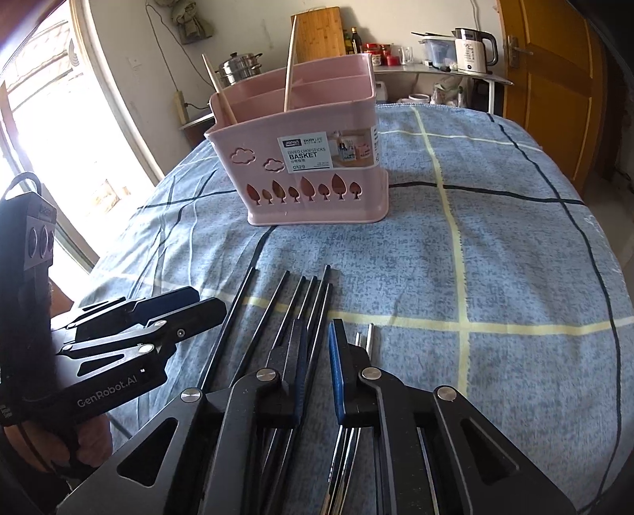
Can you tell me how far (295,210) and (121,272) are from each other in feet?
0.884

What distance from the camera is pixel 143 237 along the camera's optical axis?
12.03 inches

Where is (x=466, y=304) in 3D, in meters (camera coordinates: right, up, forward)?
(0.101, -0.026, 0.139)

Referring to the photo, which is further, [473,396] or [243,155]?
[243,155]

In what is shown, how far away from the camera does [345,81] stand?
155 mm

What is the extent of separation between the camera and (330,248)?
0.653ft

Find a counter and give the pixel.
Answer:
[436, 69]

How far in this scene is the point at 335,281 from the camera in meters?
0.179

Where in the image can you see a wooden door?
(554,79)

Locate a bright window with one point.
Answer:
(59,139)

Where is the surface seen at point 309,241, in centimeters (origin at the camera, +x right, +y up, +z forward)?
(-0.5, 2.2, 21.0)

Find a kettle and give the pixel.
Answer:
(473, 50)

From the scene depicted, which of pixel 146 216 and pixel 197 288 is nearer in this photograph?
pixel 197 288

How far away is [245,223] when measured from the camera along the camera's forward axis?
0.840ft

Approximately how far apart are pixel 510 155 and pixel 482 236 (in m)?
0.202

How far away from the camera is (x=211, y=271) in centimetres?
21.6

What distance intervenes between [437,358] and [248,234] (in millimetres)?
200

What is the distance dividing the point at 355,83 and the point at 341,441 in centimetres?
24.9

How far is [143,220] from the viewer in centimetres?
34.6

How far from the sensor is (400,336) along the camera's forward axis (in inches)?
5.51

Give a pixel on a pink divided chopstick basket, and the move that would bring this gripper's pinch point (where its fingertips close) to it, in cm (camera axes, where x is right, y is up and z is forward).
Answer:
(313,159), offset (-0.3, 12.0, 4.9)

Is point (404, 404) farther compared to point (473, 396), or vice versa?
point (473, 396)
